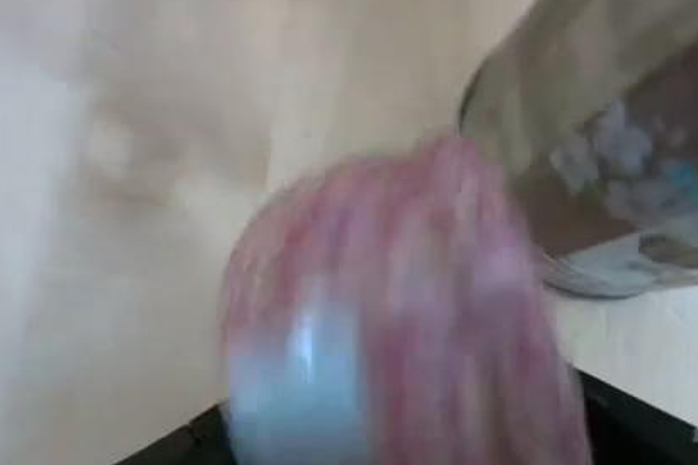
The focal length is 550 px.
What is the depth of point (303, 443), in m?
0.072
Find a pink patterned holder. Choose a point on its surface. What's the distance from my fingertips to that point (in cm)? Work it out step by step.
Where the fingertips would meet: pixel (422, 384), depth ≈ 11.0 cm
Pink patterned holder: pixel (406, 418), depth ≈ 7.1 cm
Forward = object depth − fingertip depth = 7.1 − 11.0 = -3.9 cm
Right of the fingertips ≈ -0.6 cm
Down from the fingertips ≈ -0.2 cm
Total distance = √(forward² + right² + down²) = √((-3.9)² + (-0.6)² + (-0.2)²) = 4.0 cm
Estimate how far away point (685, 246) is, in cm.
9.3
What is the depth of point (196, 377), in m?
0.128
